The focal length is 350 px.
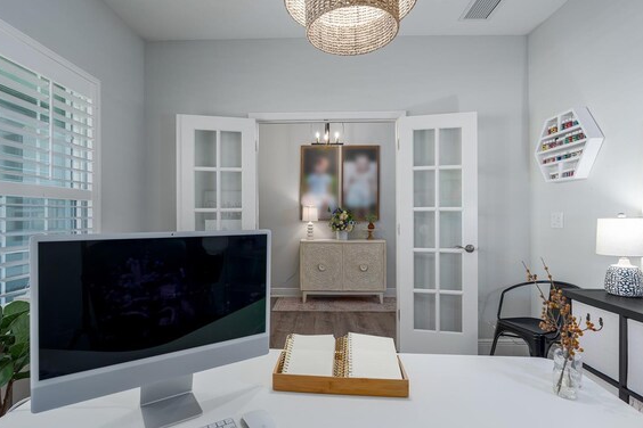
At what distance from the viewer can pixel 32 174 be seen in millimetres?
1881

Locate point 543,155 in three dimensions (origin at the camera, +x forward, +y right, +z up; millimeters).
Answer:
(2822, 1768, 469)

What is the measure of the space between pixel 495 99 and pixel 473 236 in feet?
4.04

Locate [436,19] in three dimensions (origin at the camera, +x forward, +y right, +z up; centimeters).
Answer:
(286, 93, 158)

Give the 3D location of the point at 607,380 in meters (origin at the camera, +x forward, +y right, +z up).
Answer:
(1.71, 1.38, -0.81)

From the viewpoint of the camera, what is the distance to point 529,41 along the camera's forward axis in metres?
3.07

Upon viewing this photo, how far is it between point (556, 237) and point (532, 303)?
67 centimetres

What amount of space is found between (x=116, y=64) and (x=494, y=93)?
3178 mm

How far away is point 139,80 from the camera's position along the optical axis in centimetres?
308

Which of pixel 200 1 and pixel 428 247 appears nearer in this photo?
pixel 200 1

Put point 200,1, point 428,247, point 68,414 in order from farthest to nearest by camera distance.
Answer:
point 428,247 → point 200,1 → point 68,414

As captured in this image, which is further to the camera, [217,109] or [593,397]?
[217,109]

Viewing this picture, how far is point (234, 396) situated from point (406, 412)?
483mm

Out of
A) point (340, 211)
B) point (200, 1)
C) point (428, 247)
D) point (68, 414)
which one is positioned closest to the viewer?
point (68, 414)

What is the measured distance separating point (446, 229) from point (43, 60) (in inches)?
121

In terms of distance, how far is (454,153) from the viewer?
2.98 meters

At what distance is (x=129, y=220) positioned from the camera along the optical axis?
9.50ft

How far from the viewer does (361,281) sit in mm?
4636

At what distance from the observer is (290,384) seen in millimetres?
1029

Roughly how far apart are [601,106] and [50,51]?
3.47 meters

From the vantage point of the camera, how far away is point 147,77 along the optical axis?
316cm

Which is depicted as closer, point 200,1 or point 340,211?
point 200,1

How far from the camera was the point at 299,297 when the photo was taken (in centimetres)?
504
